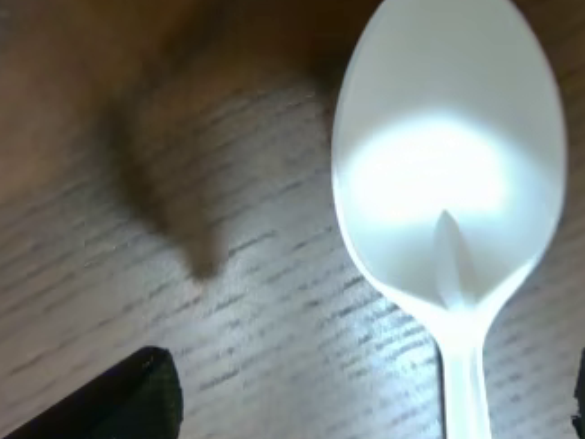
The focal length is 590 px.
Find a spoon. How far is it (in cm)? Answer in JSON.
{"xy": [450, 116], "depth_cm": 9.0}
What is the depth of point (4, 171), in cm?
9.8
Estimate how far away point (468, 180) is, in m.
0.093
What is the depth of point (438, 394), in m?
0.125
